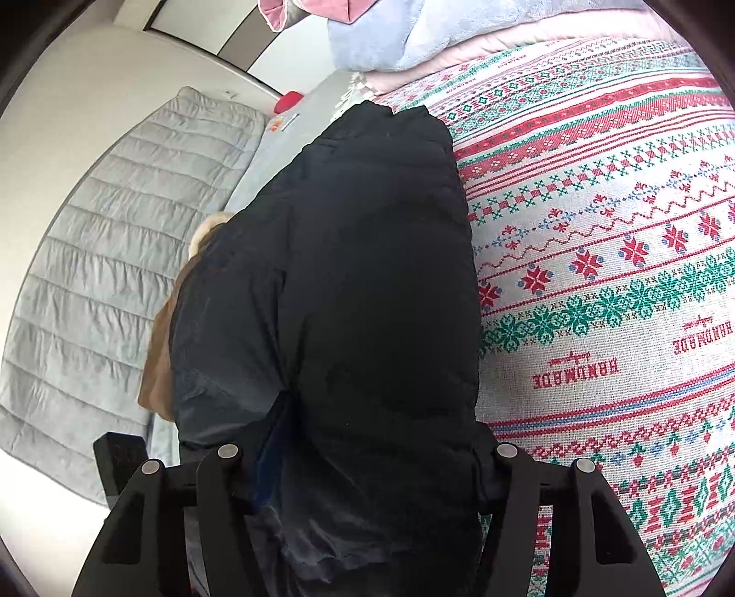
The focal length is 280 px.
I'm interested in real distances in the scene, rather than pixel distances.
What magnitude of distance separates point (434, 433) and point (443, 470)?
0.50 inches

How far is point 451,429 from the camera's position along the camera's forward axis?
86 mm

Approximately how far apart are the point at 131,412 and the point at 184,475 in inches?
29.52

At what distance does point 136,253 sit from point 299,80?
5.646 feet

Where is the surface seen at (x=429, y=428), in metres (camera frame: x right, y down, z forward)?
(0.020, 0.035, 0.088)

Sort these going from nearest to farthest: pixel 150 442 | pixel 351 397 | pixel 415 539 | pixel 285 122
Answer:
1. pixel 415 539
2. pixel 351 397
3. pixel 150 442
4. pixel 285 122

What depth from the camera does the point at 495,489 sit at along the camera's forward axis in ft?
0.206

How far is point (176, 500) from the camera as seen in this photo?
0.181 feet

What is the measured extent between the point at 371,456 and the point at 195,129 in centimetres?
139.4

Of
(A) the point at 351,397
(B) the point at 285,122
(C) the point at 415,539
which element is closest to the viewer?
(C) the point at 415,539

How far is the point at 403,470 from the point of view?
84 millimetres

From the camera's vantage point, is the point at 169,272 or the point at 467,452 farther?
the point at 169,272

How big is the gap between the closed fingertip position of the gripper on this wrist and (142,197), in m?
1.042

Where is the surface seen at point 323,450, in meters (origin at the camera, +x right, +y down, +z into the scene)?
(-0.017, 0.046, 0.095)

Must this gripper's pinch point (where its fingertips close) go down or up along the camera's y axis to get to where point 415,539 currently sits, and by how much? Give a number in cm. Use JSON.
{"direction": "down", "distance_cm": 3.5}

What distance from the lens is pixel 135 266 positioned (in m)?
0.619

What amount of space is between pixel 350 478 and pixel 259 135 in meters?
1.437

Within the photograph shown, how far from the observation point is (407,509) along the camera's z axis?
0.078 meters

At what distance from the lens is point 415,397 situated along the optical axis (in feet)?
0.309

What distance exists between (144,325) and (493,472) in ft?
2.761

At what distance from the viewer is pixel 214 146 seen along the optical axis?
89.5 cm

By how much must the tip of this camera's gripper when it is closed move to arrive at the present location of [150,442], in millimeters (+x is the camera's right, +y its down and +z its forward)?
(-573, 276, 406)

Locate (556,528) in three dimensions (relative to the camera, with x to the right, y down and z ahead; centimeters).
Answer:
(5.3, 5.8, 5.2)

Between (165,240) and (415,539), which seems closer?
(415,539)

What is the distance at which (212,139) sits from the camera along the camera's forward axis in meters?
0.897

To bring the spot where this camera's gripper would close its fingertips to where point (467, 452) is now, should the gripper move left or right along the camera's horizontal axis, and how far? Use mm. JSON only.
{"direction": "right", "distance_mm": 29}

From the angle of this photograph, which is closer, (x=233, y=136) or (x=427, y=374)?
(x=427, y=374)
